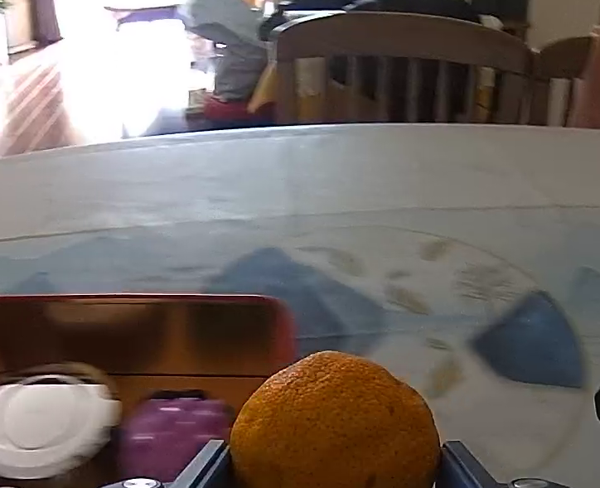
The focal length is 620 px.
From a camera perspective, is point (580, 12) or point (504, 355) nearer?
point (504, 355)

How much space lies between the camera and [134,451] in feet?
0.77

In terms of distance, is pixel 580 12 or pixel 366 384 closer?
pixel 366 384

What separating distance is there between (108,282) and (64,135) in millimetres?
2648

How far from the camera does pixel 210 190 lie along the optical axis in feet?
1.73

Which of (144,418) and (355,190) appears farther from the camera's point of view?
(355,190)

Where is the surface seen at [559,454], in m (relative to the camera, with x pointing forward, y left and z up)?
(0.281, -0.131, -0.105)

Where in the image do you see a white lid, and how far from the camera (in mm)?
[36, 429], 261 mm

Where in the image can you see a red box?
[118,311]

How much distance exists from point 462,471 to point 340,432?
2.8 centimetres

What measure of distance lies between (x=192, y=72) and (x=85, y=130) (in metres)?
0.62

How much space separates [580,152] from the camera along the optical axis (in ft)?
1.98

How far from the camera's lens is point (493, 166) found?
0.56 metres

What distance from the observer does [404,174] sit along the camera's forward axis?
0.55 m

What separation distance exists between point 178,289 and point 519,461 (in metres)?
0.24

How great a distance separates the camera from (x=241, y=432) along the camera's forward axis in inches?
5.53

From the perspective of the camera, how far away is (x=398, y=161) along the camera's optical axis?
57.3 cm

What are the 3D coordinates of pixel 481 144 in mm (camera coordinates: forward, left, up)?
(605, -181, 103)

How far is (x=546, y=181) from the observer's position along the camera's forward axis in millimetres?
538

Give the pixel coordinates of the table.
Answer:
[425, 185]
